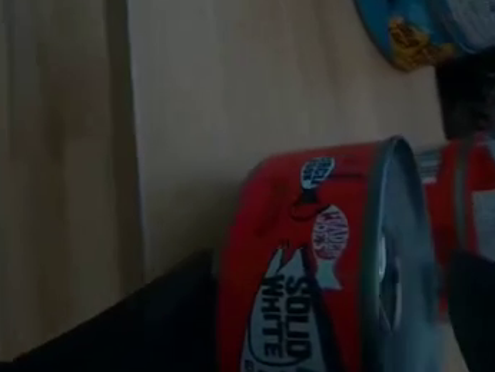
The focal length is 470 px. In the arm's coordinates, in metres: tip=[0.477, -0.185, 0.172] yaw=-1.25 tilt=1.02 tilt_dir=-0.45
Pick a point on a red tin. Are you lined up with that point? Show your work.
Red tin: at (309, 304)
Spot straight below the gripper: (37, 298)
Gap right in the image ≈ -0.021 m (measured in the arm's xy plane; from this camera angle, the point appears right of the landing spot)
Gap up in the image ≈ -0.010 m
Image right, in the arm's axes = (cos(yaw), sin(yaw)) = (cos(-1.25), sin(-1.25)) = (0.315, -0.949)
Image up, in the arm's axes = (-sin(yaw), cos(yaw)) = (0.949, 0.315)
Move = gap right × image right + gap up × image up = -0.021 × (0.315, -0.949) + (-0.010) × (0.949, 0.315) = (-0.016, 0.017) m
Target = tip + move = (0.477, -0.185) + (-0.016, 0.017) = (0.461, -0.168) m
Distance to move = √((-0.016)² + 0.017²) = 0.023 m
Lined up (within 0.02 m)? 0.023 ≥ 0.02, so no
